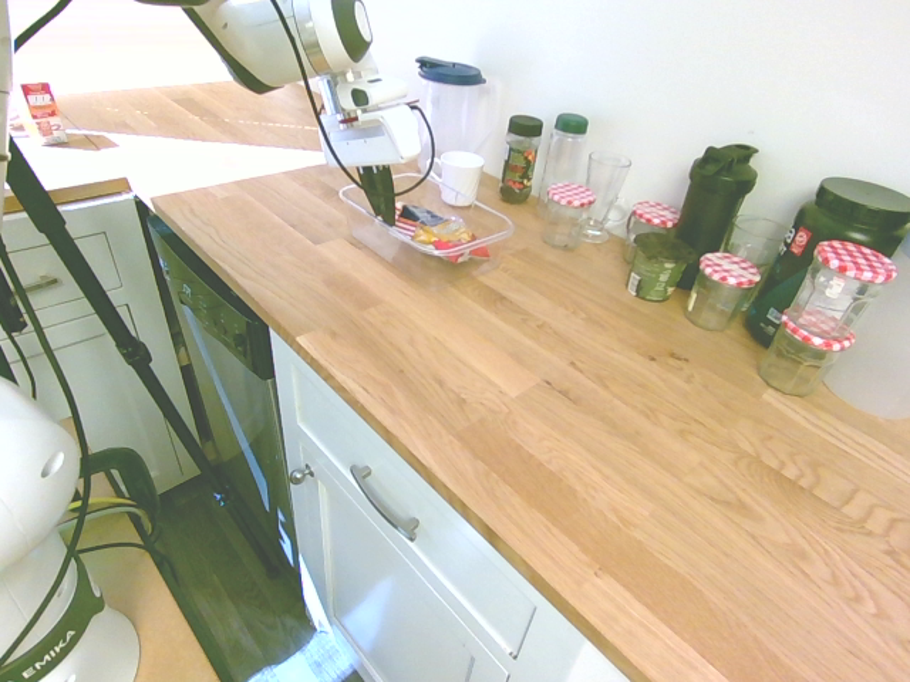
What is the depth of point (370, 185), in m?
0.843
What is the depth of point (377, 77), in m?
0.758
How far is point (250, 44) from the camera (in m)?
0.640
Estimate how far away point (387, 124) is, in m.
0.732
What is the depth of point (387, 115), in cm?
72.7
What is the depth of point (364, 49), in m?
0.677
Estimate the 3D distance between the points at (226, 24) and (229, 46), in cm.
3.4
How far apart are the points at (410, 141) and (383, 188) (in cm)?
10.3
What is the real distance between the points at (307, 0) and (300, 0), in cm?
0.9
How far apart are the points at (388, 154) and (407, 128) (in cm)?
4.4
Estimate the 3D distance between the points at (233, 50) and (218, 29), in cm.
4.9
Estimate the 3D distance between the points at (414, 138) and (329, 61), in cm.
14.5
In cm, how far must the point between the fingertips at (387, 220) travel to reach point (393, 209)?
2.2
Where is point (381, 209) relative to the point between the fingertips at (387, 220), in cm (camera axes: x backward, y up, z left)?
2.2, 1.3, 0.6
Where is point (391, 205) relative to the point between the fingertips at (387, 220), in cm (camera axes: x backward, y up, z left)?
1.6, 2.1, -0.9
